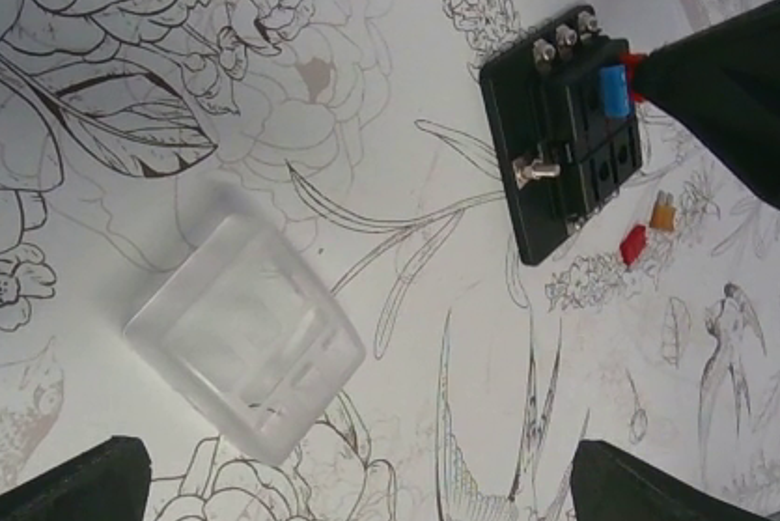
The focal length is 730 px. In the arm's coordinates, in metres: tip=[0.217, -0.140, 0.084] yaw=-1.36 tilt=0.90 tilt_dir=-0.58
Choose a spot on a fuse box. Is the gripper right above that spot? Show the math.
Fuse box: at (562, 142)
Spot straight below the gripper: (187, 381)
Offset right in the image: about 0.161 m
Offset up in the image: about 0.061 m
Image right, in the arm's axes = (cos(yaw), sin(yaw)) = (cos(-1.36), sin(-1.36)) = (0.209, -0.978)
Image up, in the arm's axes = (-sin(yaw), cos(yaw)) = (0.978, 0.209)
Move = offset right * image right + offset up * image up = 0.161 * (0.209, -0.978) + 0.061 * (0.978, 0.209) = (0.093, -0.145) m
New position = tip + move = (0.217, -0.140) + (0.093, -0.145) = (0.310, -0.285) m
Distance to move = sqrt(0.093^2 + (-0.145)^2) = 0.172 m
Lined up (within 0.02 m)? 0.172 >= 0.02, so no
